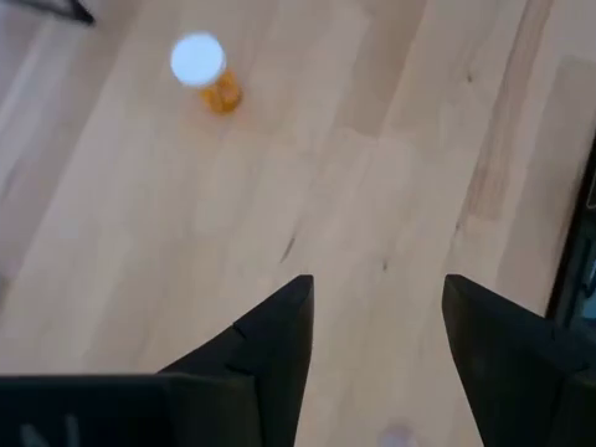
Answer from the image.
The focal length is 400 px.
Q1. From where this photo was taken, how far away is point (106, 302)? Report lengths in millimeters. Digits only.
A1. 393

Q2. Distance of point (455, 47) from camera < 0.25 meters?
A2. no

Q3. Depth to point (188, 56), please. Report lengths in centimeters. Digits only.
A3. 34.8

